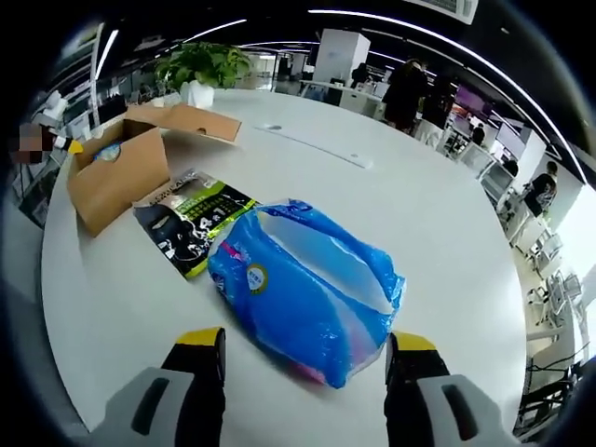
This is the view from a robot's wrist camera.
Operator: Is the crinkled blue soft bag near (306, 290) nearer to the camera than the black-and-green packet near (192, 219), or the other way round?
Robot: It's the crinkled blue soft bag.
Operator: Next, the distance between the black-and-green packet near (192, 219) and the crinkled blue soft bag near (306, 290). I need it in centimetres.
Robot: About 15.8 cm apart.
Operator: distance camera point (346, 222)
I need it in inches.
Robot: Roughly 9.2 in from the viewpoint.
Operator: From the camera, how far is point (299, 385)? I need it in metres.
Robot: Estimated at 0.113 m.
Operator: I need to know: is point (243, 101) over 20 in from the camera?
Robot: yep
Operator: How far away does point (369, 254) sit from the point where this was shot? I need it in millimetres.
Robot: Its depth is about 115 mm.
